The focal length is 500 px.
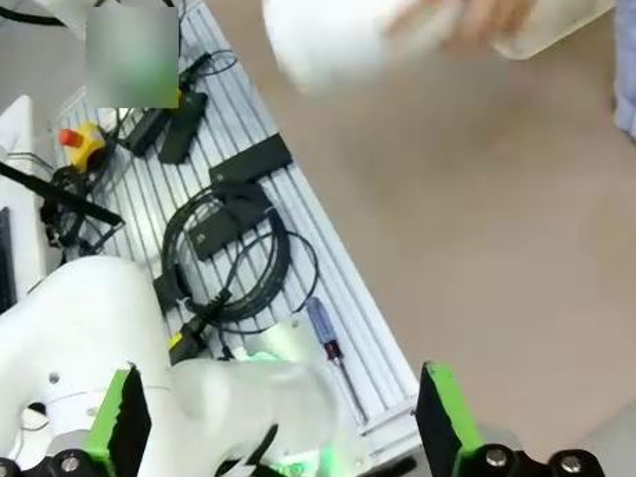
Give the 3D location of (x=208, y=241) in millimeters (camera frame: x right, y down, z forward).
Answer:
(-177, 6, 802)

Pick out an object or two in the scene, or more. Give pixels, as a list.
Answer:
- white towel (349, 10)

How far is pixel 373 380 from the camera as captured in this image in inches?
25.42

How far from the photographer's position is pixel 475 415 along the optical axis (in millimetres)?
454

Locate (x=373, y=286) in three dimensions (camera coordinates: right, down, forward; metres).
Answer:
(0.060, 0.051, 0.535)

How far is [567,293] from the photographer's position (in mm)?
454

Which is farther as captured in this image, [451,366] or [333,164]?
[333,164]

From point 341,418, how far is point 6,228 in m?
0.824

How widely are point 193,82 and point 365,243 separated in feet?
1.952

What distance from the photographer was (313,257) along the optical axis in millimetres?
736

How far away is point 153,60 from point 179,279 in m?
0.494

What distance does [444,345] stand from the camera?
48.8 centimetres

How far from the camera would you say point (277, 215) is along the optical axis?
77.3cm

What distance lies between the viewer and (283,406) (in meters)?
0.542

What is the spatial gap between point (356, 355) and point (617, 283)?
352 mm

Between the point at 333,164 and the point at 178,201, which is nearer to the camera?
the point at 333,164

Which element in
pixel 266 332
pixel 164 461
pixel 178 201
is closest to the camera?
pixel 164 461

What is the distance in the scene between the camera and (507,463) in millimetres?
99
